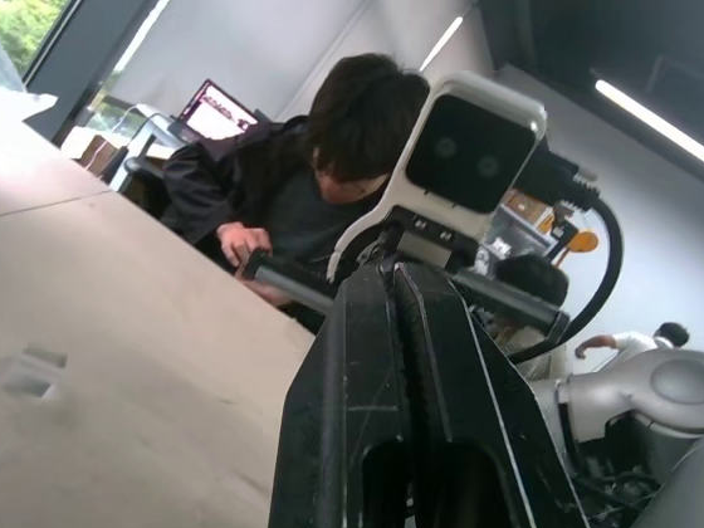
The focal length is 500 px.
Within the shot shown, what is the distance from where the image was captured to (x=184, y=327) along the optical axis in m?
0.504

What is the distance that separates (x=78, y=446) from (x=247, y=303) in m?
0.414

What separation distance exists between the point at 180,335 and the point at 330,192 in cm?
51.1

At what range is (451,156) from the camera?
7.92 inches

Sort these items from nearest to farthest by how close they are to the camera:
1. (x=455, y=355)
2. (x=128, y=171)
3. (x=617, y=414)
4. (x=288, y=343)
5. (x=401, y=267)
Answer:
(x=455, y=355)
(x=401, y=267)
(x=617, y=414)
(x=288, y=343)
(x=128, y=171)

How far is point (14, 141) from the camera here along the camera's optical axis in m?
0.604

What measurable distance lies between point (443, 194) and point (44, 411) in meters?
0.271

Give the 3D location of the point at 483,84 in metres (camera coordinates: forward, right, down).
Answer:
(0.192, 0.051, -0.070)

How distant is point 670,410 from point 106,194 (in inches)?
26.31

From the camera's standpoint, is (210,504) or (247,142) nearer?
(210,504)

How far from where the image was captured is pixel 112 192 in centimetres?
69.3

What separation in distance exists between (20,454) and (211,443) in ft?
0.457

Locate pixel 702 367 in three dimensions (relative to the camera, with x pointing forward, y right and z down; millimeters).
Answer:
(305, 214, 63)

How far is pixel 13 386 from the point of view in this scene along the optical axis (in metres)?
0.296

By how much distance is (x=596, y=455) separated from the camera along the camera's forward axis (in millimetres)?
333

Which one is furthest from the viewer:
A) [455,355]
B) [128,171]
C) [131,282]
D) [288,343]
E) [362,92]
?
[128,171]

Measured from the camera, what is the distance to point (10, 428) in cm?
27.6

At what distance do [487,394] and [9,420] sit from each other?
311 mm

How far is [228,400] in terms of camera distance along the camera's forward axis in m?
0.446

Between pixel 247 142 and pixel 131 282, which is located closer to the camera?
pixel 131 282

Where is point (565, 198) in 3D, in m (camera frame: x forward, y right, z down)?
(0.213, 0.091, -0.029)

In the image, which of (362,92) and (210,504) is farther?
(362,92)

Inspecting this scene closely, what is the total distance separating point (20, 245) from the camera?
1.416 ft
